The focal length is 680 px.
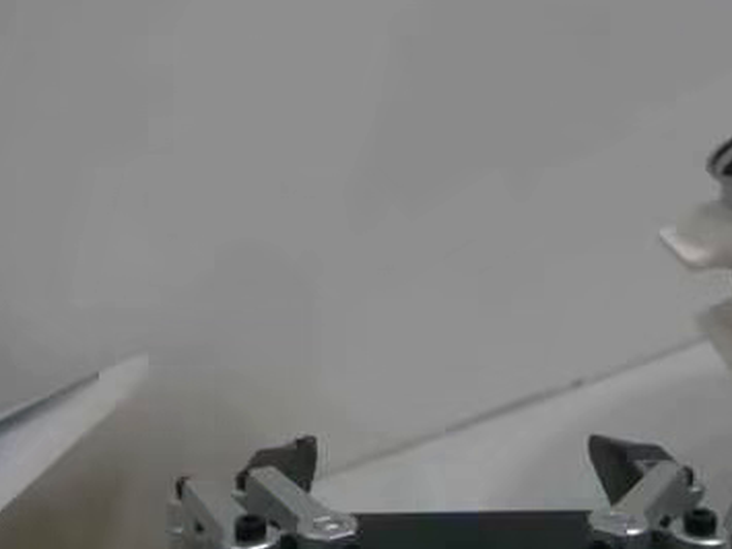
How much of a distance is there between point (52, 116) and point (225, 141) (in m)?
0.175

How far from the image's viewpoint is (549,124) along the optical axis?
2.117 feet

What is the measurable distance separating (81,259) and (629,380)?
0.575m

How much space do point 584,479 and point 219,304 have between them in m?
0.402

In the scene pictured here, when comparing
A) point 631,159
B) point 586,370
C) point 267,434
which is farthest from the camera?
point 267,434

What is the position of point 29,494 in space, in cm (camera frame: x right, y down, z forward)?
(-38.0, 24.9, 79.0)

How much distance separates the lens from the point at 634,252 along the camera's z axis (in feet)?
2.172

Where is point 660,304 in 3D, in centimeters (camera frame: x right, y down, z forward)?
(30.2, 3.0, 67.1)

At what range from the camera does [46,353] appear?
754 mm

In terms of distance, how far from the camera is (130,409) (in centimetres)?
75.6

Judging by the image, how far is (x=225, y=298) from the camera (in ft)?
2.358

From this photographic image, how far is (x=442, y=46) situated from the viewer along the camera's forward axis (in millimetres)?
642

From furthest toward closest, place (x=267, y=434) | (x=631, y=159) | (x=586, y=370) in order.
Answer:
(x=267, y=434) > (x=586, y=370) > (x=631, y=159)

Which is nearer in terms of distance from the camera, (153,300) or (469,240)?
(469,240)

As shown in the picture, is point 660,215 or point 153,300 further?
point 153,300

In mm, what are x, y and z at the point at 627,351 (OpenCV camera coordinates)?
(273, 80, 686)

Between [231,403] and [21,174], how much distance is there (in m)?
0.317

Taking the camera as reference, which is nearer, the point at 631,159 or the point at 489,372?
the point at 631,159

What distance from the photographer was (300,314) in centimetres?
71.4

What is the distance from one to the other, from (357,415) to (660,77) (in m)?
0.457

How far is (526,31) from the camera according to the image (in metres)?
0.630

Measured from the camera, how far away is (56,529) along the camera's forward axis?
797mm

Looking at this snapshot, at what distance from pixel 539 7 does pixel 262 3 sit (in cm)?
26.0
